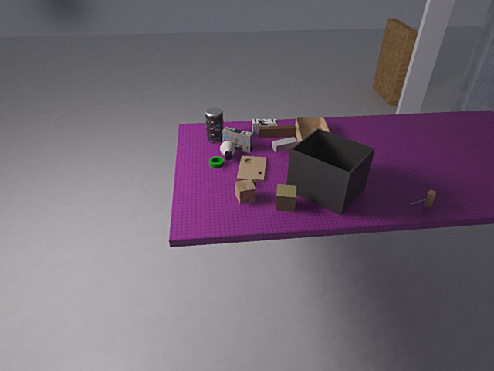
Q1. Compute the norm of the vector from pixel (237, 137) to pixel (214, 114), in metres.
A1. 0.119m

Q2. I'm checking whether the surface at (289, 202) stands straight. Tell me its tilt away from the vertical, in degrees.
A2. 0 degrees

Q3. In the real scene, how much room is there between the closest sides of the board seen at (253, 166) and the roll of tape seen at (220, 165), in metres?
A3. 0.057m

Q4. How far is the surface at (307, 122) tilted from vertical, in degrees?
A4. 0 degrees

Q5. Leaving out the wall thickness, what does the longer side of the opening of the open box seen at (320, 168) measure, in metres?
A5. 0.185m

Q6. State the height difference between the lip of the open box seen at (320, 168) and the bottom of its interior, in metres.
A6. 0.148m

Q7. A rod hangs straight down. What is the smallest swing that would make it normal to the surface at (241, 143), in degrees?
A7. 90 degrees

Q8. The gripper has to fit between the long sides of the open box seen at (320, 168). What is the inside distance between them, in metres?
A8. 0.156m

